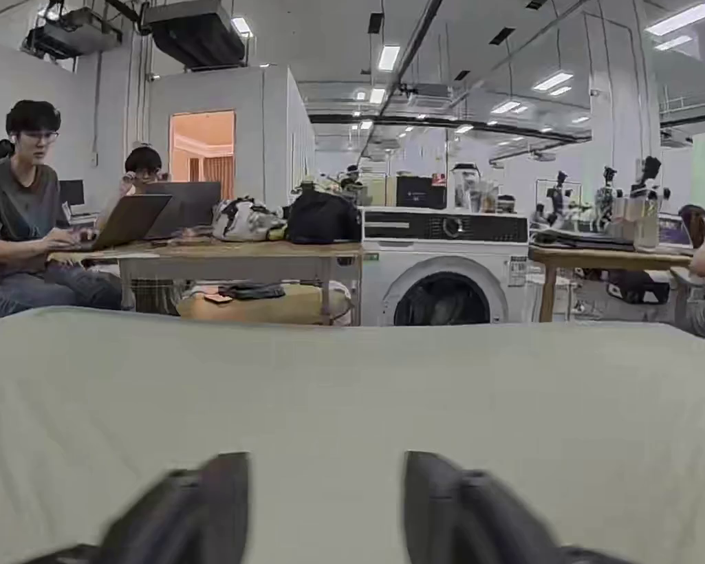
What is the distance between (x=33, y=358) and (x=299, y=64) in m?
8.441

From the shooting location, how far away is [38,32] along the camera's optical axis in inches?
131.58

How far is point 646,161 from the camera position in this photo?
130.46 inches

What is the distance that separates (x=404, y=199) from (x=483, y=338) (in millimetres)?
6776

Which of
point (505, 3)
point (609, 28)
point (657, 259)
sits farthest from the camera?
point (505, 3)

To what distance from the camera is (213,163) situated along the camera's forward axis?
236.87 inches

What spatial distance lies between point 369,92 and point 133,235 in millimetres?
7710

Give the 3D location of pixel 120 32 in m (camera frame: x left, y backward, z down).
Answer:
(3.348, -4.334, -3.731)

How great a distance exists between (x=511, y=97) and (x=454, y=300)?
26.481 feet

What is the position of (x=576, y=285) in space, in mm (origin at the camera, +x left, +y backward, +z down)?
(-2690, -4253, 33)

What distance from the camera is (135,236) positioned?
123.8cm

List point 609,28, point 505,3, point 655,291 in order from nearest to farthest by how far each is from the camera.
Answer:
point 655,291 → point 609,28 → point 505,3

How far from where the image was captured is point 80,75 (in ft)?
14.623

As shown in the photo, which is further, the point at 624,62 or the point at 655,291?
the point at 624,62

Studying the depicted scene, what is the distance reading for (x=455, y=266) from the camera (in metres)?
1.265

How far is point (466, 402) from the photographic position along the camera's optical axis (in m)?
0.580

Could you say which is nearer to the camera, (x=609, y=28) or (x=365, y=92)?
(x=609, y=28)

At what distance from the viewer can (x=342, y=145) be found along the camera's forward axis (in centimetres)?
781.7

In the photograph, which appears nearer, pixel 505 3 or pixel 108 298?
pixel 108 298

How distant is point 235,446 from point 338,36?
8.878m

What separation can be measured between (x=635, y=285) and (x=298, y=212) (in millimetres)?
3752

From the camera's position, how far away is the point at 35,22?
10.959ft

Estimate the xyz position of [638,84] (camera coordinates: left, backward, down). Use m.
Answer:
(-4.767, -4.834, -3.197)
